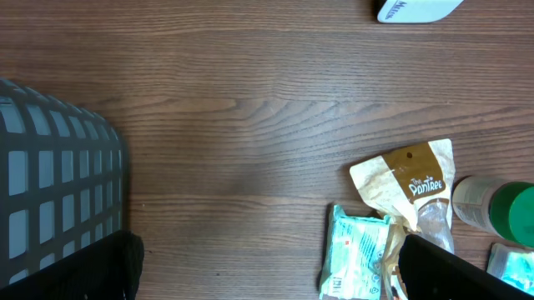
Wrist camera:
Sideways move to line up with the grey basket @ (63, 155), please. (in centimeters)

15.0 cm left.

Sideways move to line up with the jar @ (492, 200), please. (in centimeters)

24.8 cm right.

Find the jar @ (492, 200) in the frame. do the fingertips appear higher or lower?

The fingertips are lower in the frame.

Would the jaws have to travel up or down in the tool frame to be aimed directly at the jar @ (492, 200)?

Move down.

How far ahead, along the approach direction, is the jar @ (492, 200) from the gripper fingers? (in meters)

That'd be 0.171 m.

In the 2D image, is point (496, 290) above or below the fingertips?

In the 2D image, point (496, 290) is below the fingertips.

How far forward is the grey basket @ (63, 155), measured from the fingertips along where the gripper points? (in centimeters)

Looks like 10.4 cm.

